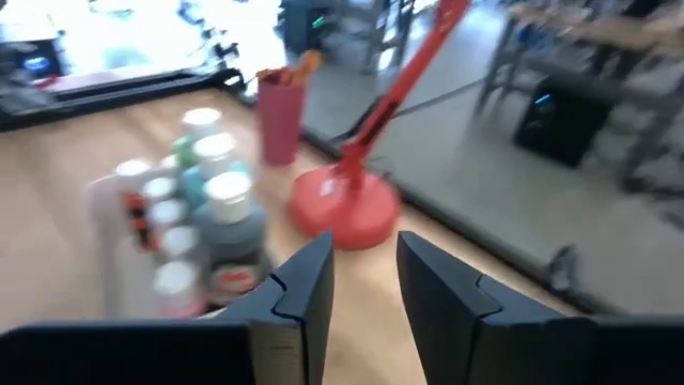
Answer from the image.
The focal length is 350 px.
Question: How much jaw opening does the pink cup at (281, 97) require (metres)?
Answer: About 0.057 m, judging by the image.

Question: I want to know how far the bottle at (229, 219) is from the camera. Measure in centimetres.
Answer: It's roughly 22.8 cm from the lens.

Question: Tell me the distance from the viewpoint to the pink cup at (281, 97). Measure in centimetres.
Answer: The depth is 47.3 cm.

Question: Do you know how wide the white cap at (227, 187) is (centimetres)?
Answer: The white cap at (227, 187): about 2.5 cm.

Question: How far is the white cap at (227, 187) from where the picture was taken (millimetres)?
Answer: About 224 mm from the camera.

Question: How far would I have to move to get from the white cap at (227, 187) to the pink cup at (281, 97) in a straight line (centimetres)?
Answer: Around 27.8 cm.

